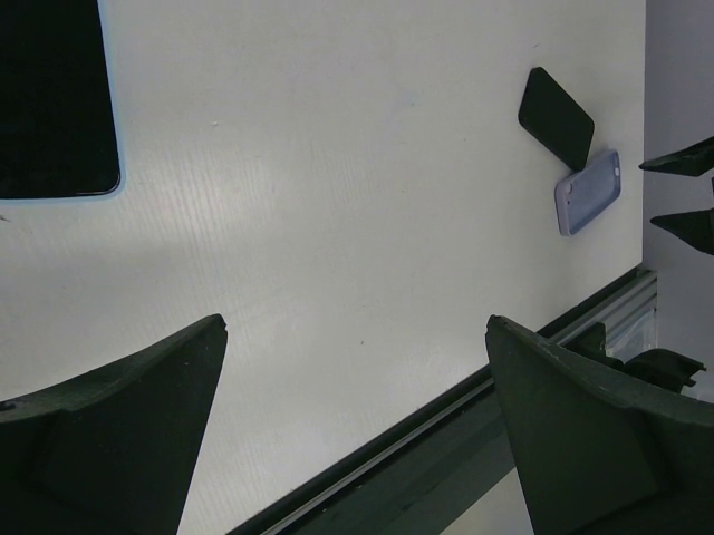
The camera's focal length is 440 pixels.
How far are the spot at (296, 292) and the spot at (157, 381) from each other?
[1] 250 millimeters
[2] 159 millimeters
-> 1
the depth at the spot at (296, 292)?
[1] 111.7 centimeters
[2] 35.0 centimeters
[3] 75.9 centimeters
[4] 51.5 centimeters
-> 2
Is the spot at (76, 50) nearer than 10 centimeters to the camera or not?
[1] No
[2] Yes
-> 1
